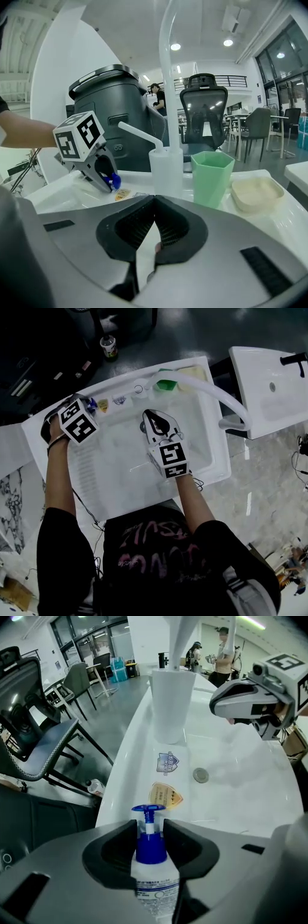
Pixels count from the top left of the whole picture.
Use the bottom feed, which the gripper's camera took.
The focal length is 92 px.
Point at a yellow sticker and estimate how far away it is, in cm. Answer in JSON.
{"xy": [166, 795], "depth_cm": 12.8}
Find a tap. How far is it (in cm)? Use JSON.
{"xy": [169, 705], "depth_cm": 10.1}
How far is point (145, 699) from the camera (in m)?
0.190
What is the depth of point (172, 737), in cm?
14.8
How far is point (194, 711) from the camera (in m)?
0.250
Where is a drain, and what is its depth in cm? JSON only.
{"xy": [201, 775], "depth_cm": 28.4}
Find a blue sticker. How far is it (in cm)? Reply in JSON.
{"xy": [167, 764], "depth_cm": 14.6}
